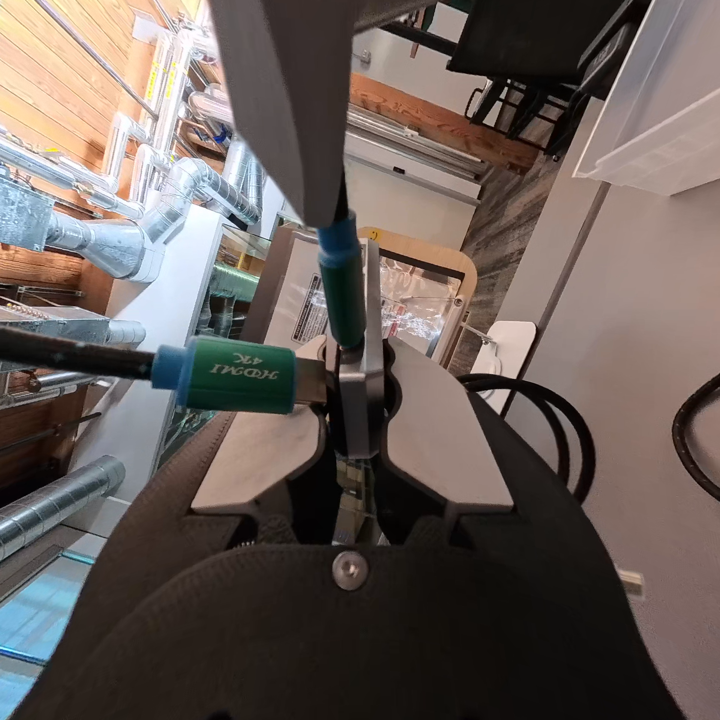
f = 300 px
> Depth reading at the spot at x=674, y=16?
30.1 cm
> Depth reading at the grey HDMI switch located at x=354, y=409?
9.0 cm
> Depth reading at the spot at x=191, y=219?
263.5 cm
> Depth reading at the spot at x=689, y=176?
28.9 cm
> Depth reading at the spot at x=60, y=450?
293.0 cm
